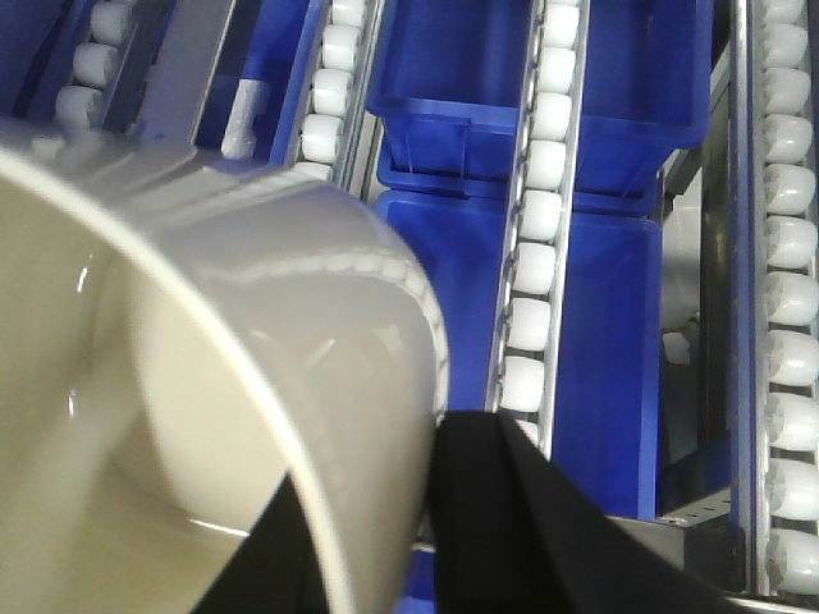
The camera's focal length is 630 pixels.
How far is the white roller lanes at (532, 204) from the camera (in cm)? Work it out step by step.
Actual size ~ 2.8 cm
Opposite edges: (515, 203), (562, 207)
Size in the image = sqrt((562 - 515)**2 + (207 - 203)**2) = 47 px
Depth = focal length * actual size / size in the image = 630 * 2.8 / 47 = 37.5 cm
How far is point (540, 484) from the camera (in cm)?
9.1
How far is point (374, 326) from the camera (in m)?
0.094
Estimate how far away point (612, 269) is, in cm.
79.9
